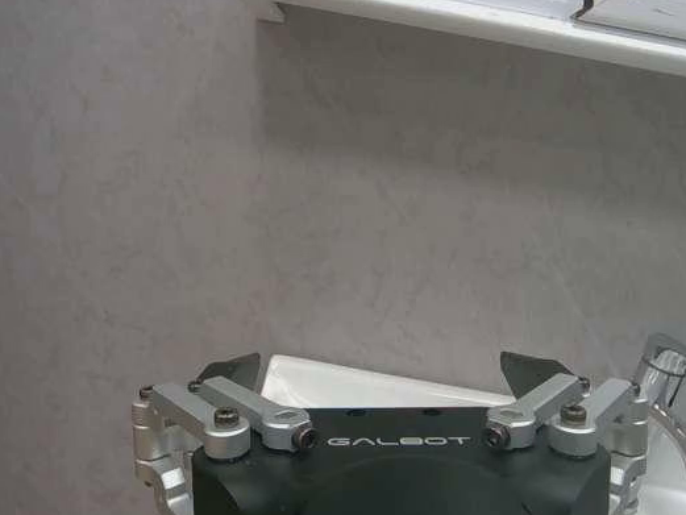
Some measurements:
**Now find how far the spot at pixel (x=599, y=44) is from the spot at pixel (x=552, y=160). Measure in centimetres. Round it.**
Approximately 15 centimetres.

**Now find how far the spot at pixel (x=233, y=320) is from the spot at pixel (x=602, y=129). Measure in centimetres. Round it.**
Approximately 46 centimetres.

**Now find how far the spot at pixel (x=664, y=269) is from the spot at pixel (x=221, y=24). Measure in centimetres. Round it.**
Approximately 55 centimetres.

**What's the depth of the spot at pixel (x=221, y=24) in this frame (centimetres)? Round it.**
Roughly 54 centimetres from the viewpoint.

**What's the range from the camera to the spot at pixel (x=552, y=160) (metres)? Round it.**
Looks like 0.55 metres.

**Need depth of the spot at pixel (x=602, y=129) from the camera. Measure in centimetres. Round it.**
About 53 centimetres from the camera.

